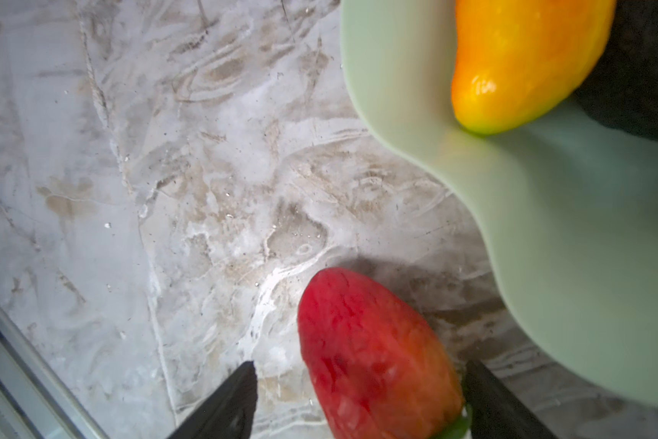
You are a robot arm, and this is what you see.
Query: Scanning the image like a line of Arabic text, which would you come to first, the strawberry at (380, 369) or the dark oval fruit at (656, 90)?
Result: the dark oval fruit
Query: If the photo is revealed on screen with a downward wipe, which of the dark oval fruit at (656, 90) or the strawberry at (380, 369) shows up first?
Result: the dark oval fruit
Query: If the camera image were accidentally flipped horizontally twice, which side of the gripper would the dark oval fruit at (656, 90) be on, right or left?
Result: right
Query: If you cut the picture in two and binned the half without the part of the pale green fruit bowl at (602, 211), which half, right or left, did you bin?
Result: left
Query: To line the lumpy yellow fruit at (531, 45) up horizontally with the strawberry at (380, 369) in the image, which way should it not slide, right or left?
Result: right
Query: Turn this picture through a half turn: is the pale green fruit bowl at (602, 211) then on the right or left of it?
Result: left
